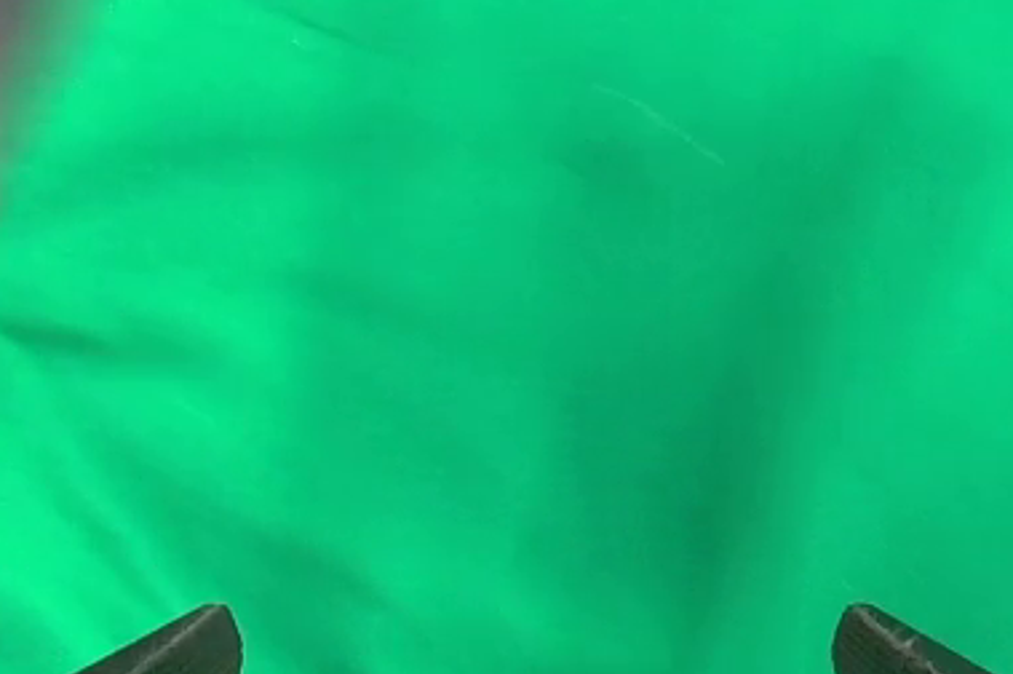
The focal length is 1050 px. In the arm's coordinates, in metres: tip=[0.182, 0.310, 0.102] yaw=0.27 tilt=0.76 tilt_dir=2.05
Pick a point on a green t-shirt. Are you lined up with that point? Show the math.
Green t-shirt: at (538, 271)
Going straight down, the gripper lands at: (613, 535)
Error right in the picture ≈ -0.017 m
Error up in the picture ≈ 0.056 m
Picture right, in the arm's axes = (cos(yaw), sin(yaw)) = (cos(0.27), sin(0.27)) = (0.964, 0.267)
Picture up, in the arm's axes = (-sin(yaw), cos(yaw)) = (-0.267, 0.964)
Move = error right × picture right + error up × picture up = -0.017 × (0.964, 0.267) + 0.056 × (-0.267, 0.964) = (-0.031, 0.049) m
Goal = tip + move = (0.182, 0.310) + (-0.031, 0.049) = (0.151, 0.359) m
Length of the move = √((-0.031)² + 0.049²) = 0.058 m
Lined up (within 0.02 m)? 0.058 ≥ 0.02, so no
